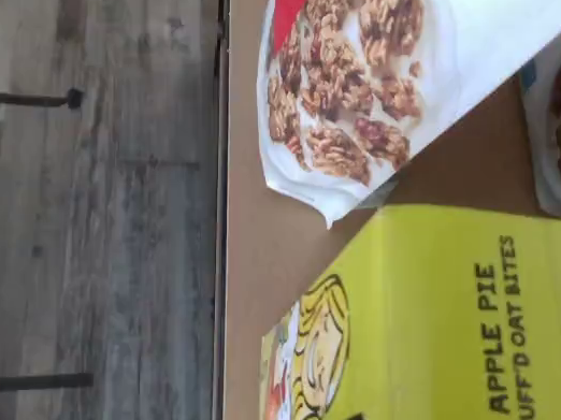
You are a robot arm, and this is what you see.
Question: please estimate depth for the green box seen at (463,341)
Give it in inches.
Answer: About 4.5 in from the camera.

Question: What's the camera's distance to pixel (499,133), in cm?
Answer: 32.1 cm from the camera.

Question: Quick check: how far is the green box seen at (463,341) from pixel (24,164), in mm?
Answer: Estimated: 1056 mm.

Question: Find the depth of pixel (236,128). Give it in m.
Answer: 0.308 m, roughly.

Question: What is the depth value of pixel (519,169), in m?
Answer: Its depth is about 0.315 m.

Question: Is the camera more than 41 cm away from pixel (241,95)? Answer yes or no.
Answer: No

